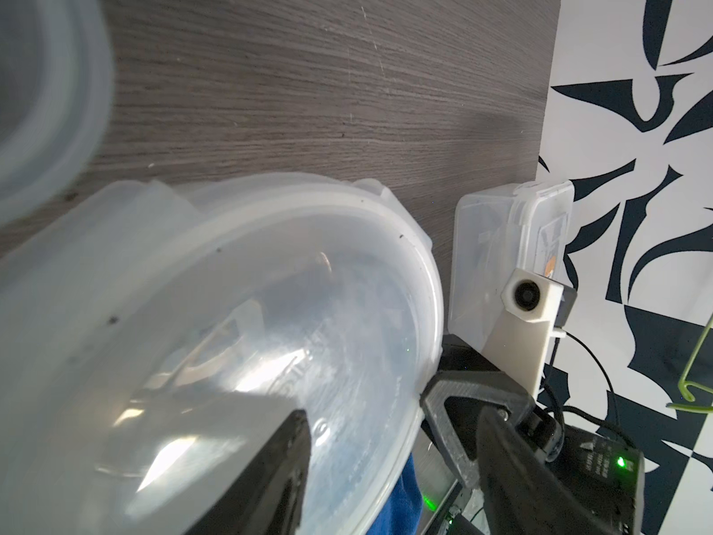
[request] Does the spot at (697, 314) appear closer to the camera than the spot at (707, 28) in this picture?
[reply] Nope
[request] does the spot at (615, 68) sit further than 16 cm away from the lens
[reply] Yep
[request] Please tell me the depth of the spot at (676, 272) as seen from the camera. In centimeters, please. Round it.
[reply] Around 41 cm
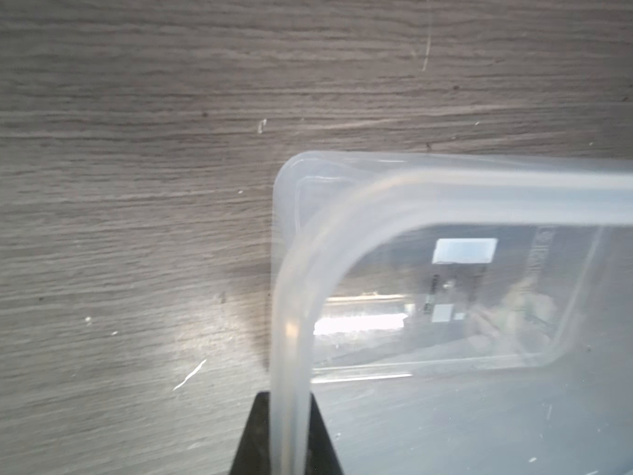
[request] Does the spot at (112, 247) appear closer to the camera than the spot at (410, 114) in this picture?
[reply] Yep
[request] does the spot at (232, 13) sit further than 5 cm away from the lens
[reply] Yep
[request] Please tell me the depth of the spot at (392, 147) as seen from the camera. In centimeters, please. Round it.
[reply] Around 15 cm
